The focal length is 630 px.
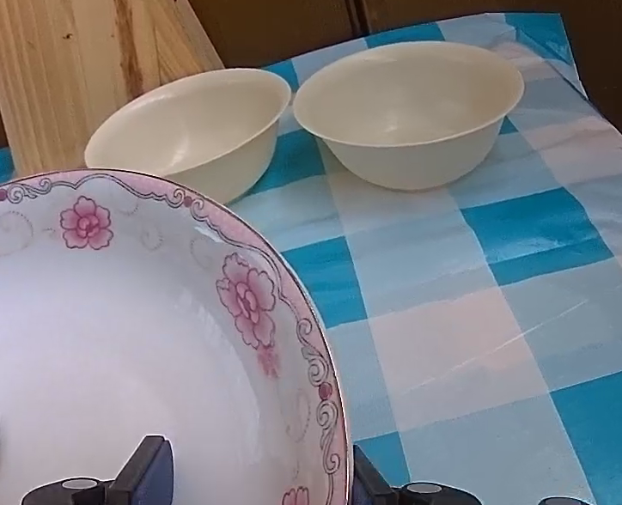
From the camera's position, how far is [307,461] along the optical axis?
0.408 ft

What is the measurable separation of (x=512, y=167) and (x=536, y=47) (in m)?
0.162

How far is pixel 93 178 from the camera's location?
0.167 m

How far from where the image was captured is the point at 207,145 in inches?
14.56

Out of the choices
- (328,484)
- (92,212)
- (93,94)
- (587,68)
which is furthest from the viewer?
(587,68)

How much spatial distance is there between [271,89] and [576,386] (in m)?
0.223

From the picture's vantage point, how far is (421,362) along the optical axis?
23.2cm

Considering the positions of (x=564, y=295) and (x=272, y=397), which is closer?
(x=272, y=397)

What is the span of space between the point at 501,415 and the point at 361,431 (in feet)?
0.160

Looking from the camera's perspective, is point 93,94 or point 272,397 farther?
point 93,94

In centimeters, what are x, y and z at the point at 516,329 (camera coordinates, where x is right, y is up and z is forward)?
(7.8, -2.8, 23.4)

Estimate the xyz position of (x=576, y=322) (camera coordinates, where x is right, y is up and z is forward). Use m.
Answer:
(0.102, -0.025, 0.231)

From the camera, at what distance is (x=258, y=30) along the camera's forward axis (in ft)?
1.471

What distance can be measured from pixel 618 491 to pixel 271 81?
0.268m

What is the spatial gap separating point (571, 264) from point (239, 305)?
16.4cm

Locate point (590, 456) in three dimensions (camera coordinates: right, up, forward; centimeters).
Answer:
(9.2, -6.4, 18.7)

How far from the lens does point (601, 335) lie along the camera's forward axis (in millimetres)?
223

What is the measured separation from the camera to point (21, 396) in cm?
15.9

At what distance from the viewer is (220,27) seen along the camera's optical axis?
0.443 metres

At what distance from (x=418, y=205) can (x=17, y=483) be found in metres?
0.219

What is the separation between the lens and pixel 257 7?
436 millimetres

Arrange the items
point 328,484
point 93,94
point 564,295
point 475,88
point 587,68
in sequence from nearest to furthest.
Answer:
point 328,484, point 564,295, point 475,88, point 93,94, point 587,68

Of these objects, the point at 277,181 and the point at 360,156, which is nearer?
the point at 360,156
